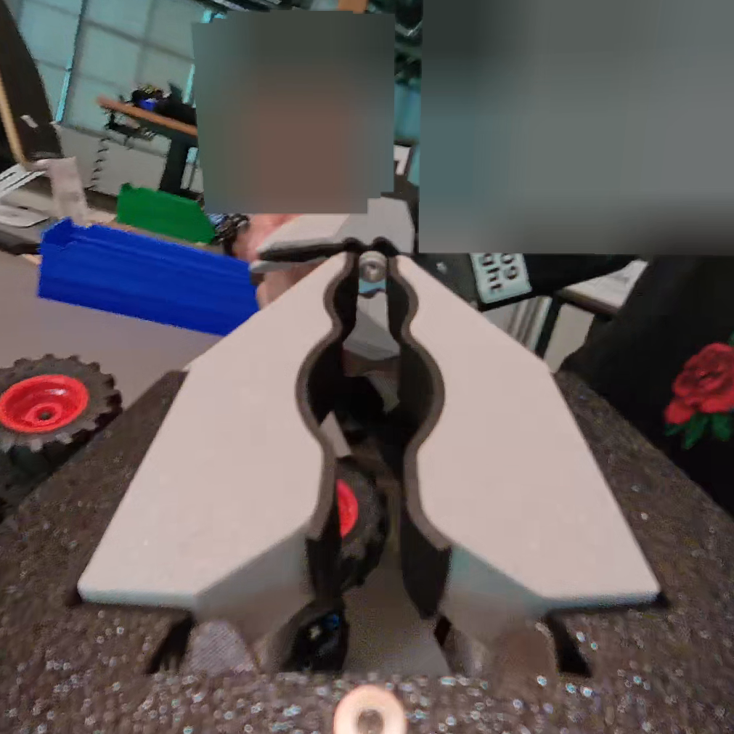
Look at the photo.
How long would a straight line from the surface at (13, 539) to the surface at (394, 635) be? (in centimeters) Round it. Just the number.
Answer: 30
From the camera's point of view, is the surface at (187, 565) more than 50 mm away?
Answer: yes
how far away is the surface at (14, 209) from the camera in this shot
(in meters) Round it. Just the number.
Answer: 1.34
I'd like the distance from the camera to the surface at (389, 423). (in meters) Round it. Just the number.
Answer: 0.34
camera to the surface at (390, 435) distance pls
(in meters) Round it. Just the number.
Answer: 0.36
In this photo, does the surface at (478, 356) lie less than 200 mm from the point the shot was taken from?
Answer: yes
